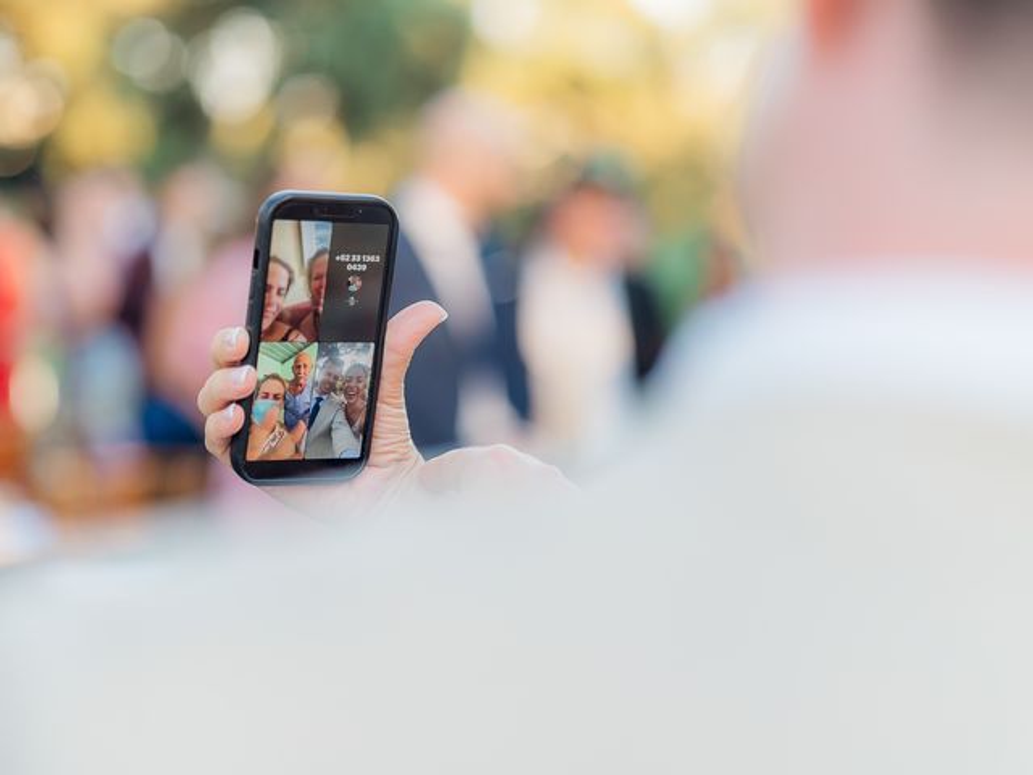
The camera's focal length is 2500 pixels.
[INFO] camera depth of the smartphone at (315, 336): 1.33 m
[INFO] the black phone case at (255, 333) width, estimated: 0.07 m
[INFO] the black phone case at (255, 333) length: 0.15 m
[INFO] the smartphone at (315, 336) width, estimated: 0.07 m
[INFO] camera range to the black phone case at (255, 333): 1.30 m
